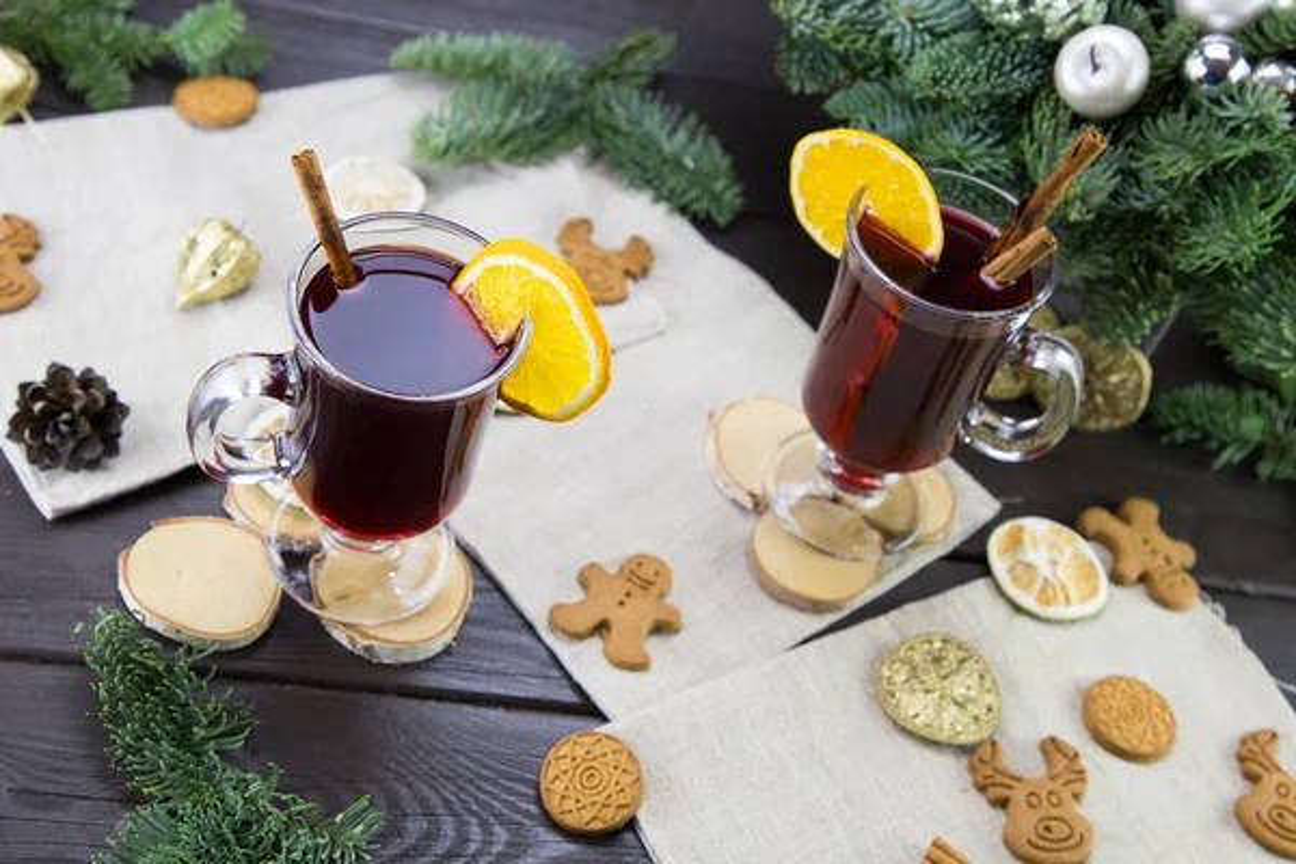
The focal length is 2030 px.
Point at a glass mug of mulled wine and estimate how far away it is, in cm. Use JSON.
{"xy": [361, 417], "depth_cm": 69.2}
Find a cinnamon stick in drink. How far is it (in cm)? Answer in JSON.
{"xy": [325, 217], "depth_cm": 67.5}
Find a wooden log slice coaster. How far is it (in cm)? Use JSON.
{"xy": [199, 582], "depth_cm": 76.8}
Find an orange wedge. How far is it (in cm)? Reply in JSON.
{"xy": [554, 327], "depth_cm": 69.8}
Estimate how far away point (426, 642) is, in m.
0.776
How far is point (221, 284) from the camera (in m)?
0.861
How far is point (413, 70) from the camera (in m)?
0.988
